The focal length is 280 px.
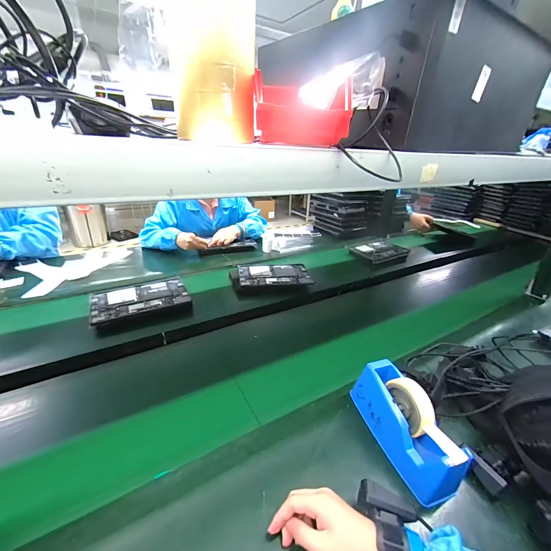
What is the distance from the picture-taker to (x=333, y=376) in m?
0.651

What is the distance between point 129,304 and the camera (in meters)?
0.766

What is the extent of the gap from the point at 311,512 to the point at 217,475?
0.153 meters

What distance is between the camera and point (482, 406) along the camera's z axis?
52.8 centimetres

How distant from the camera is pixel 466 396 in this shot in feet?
1.787

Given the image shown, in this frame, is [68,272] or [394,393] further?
[68,272]

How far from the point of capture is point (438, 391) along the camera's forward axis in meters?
0.556

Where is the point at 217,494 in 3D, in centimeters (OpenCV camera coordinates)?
(-8.4, 31.8, 40.0)

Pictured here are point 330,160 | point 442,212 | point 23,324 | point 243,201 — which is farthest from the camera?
point 442,212

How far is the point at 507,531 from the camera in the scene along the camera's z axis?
1.307 ft

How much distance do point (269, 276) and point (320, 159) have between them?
0.659 m

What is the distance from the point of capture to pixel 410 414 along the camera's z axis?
0.453 metres

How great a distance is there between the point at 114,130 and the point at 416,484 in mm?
625

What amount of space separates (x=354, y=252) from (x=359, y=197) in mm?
369

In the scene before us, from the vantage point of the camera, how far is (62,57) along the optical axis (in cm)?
27.8

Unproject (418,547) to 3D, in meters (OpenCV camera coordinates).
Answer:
(0.167, 0.317, 0.321)

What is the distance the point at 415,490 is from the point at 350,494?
0.319 ft

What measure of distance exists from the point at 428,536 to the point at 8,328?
3.242ft

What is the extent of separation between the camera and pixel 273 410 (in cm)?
53.0

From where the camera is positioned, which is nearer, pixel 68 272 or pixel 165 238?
pixel 68 272

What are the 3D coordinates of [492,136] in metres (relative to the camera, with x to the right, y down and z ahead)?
(0.404, -0.259, 0.513)

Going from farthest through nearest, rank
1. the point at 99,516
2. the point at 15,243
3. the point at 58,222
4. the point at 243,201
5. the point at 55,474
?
the point at 243,201
the point at 58,222
the point at 15,243
the point at 55,474
the point at 99,516
